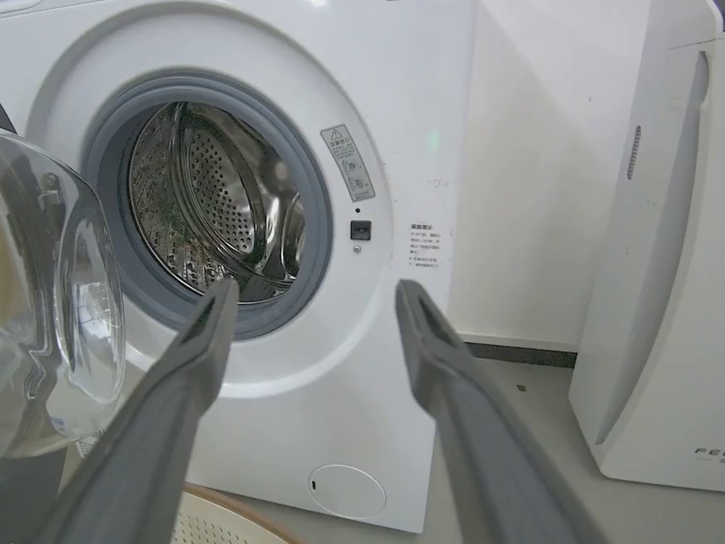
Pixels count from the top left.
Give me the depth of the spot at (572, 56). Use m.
0.79 metres
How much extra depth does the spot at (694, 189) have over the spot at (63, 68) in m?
0.12 metres
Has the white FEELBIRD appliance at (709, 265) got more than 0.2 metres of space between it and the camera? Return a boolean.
true
